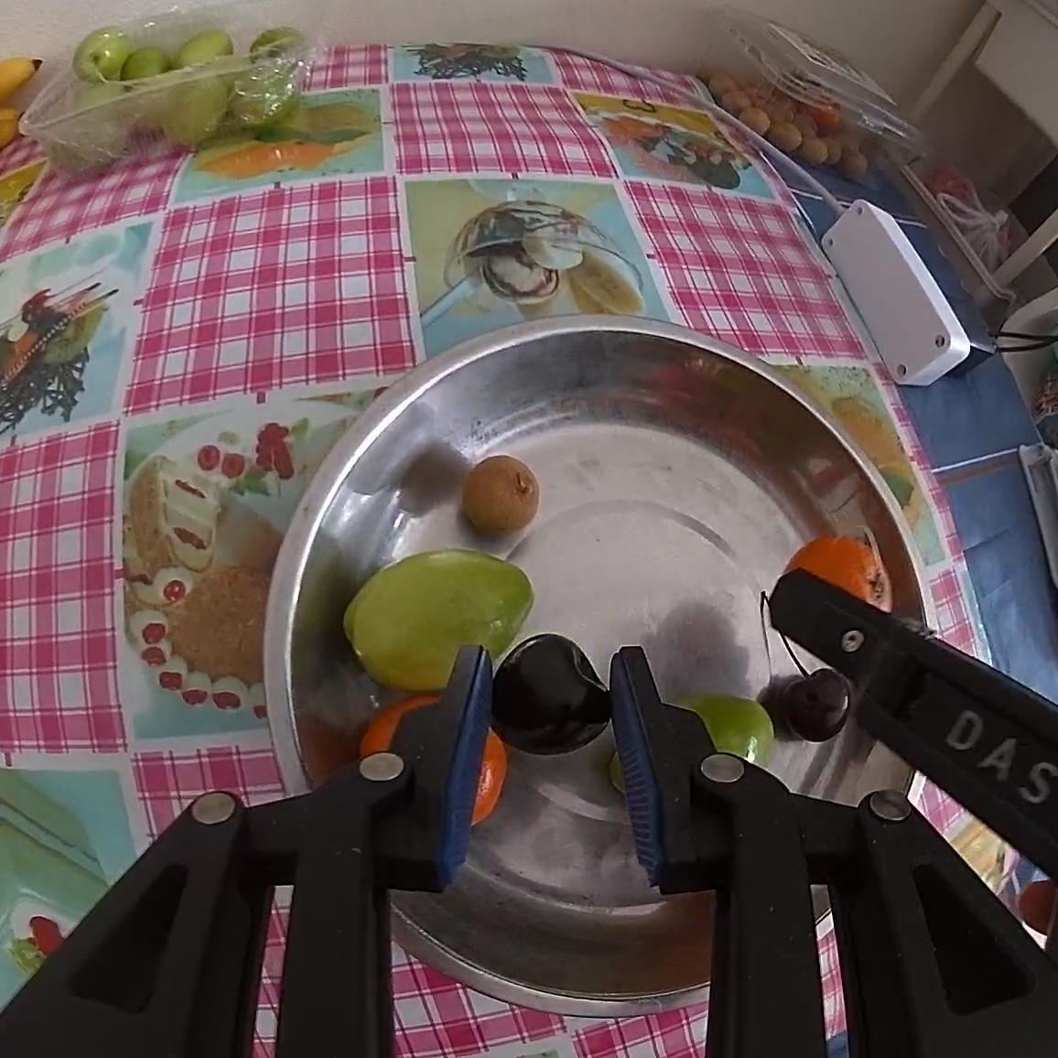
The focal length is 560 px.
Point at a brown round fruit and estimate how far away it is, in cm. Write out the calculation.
Pixel: (501, 490)
Endpoints: (500, 455), (500, 534)
Span in the image = 534 − 455 = 79 px
Actual span ≈ 2.5 cm
Depth = focal length × actual span ÷ span in the image = 560 × 2.5 ÷ 79 = 17.7 cm
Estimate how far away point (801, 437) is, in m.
0.208
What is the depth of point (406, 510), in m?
0.180
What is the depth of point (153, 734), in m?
0.141
